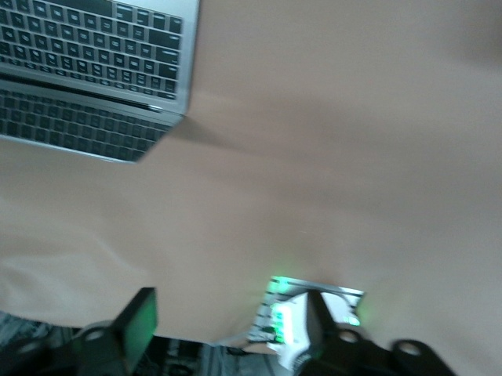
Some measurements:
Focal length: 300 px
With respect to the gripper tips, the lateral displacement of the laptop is 0.19 meters to the left.
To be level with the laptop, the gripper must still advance 0.25 meters.
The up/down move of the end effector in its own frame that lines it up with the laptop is 0.19 meters up.
